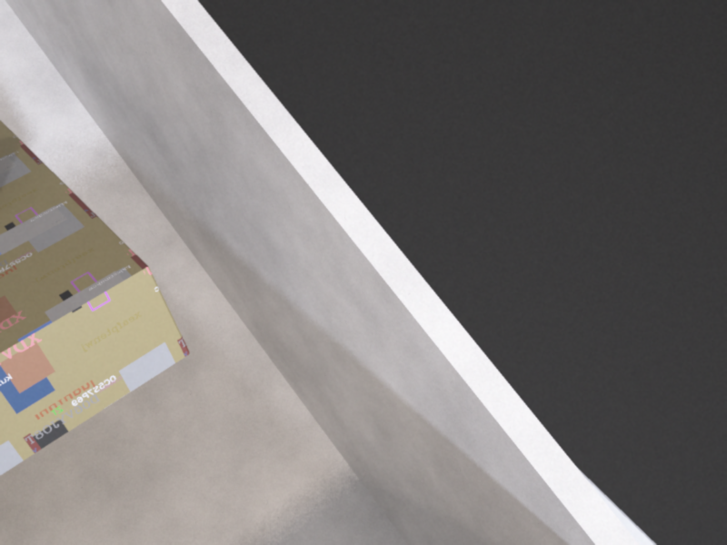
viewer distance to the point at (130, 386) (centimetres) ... 36.8
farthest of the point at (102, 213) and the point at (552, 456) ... point at (102, 213)
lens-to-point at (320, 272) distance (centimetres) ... 35.6
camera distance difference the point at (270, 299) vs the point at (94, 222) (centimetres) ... 6.0
